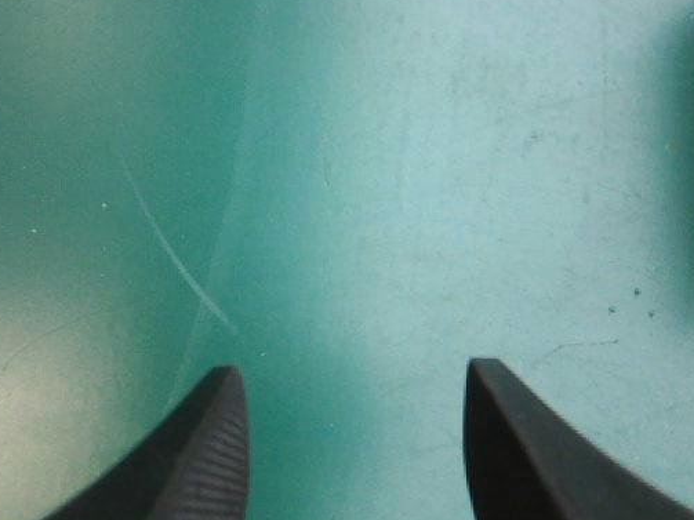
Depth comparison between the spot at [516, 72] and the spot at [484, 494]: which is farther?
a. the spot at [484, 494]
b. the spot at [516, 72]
b. the spot at [516, 72]
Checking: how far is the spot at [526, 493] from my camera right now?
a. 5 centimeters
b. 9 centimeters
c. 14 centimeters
b. 9 centimeters
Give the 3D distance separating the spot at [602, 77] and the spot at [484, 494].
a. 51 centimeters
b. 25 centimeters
b. 25 centimeters
